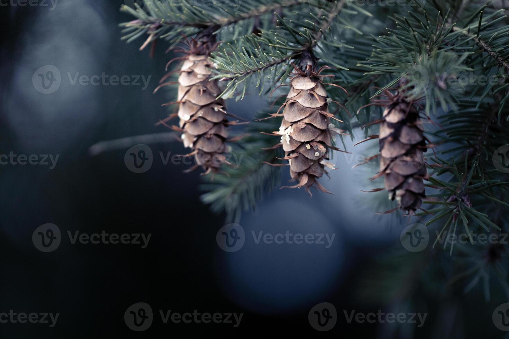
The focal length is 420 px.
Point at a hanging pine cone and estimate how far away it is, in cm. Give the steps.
Pixel: (307, 129)
Edge pixels: (305, 59), (309, 193)
Apparent size = √((309 − 305)² + (193 − 59)²) = 134 px
Actual size ≈ 7.3 cm
Distance = focal length × actual size / apparent size = 420 × 7.3 / 134 = 22.9 cm
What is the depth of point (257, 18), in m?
0.250
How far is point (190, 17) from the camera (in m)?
0.248
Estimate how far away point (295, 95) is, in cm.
22.6
